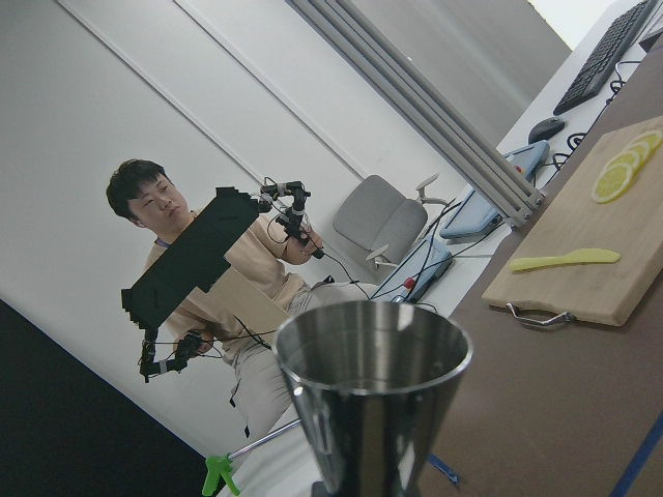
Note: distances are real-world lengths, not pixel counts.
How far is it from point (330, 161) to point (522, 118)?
4.331 feet

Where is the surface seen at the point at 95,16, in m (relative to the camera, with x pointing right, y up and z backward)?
(-1.193, 1.189, -2.422)

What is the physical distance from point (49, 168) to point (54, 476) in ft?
4.723

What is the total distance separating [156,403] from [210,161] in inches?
49.70

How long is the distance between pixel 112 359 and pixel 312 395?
246.0 centimetres

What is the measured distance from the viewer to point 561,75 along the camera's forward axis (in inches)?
61.64

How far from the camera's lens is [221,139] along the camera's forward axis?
8.418 ft

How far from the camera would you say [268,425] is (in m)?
1.423

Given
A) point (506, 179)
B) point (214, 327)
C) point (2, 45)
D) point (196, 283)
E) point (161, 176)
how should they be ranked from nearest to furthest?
1. point (506, 179)
2. point (196, 283)
3. point (161, 176)
4. point (214, 327)
5. point (2, 45)

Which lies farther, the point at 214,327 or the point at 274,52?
the point at 274,52

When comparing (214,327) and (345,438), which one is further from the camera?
(214,327)

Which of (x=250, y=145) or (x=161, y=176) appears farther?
(x=250, y=145)

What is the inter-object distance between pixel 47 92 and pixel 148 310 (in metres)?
1.735

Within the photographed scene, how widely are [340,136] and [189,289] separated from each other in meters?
1.732

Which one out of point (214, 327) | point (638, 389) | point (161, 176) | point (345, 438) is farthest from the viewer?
point (214, 327)

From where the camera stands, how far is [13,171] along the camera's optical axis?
2294 millimetres

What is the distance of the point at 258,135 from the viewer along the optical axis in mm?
2626

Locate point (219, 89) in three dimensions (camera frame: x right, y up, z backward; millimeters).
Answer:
(-604, 865, -2576)

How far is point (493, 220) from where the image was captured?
112.5cm

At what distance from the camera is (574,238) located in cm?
60.0

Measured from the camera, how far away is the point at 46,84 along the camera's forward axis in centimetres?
235.3

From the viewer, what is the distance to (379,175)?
2.813 meters

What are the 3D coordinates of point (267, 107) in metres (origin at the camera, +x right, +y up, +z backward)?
(-0.352, 0.790, -2.641)
